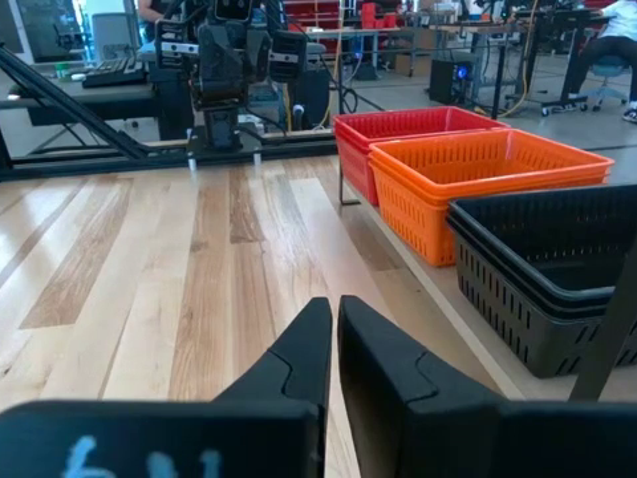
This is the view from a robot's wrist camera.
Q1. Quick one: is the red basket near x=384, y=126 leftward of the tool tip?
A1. No.

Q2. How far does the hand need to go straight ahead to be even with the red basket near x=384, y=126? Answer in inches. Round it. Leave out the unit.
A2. 17

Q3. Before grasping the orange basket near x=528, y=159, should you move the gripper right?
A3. Yes.

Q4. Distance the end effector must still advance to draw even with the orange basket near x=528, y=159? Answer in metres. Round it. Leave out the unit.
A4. 0.32

